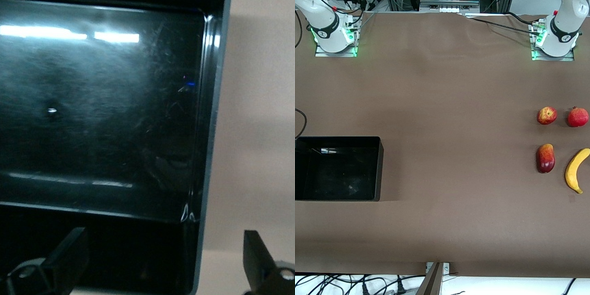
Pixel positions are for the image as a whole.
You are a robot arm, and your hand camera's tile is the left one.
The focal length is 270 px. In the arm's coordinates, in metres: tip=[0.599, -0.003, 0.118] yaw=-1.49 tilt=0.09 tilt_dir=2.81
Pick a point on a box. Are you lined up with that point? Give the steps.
Box: pixel (89, 112)
Where the gripper would land: (178, 172)
Offset right in the image ≈ -0.091 m
Offset up in the image ≈ 0.066 m
Image right, in the arm's axes = (cos(yaw), sin(yaw)) = (cos(-1.49), sin(-1.49)) = (0.081, -0.997)
Image up, in the arm's axes = (-sin(yaw), cos(yaw)) = (0.997, 0.081)
Move = offset right · image right + offset up · image up = -0.091 · (0.081, -0.997) + 0.066 · (0.997, 0.081) = (0.058, 0.096) m
New position = tip + move = (0.599, -0.003) + (0.058, 0.096) = (0.657, 0.093) m
Length of the move = √(0.058² + 0.096²) = 0.112 m
Lined up (within 0.02 m)? 0.112 ≥ 0.02, so no
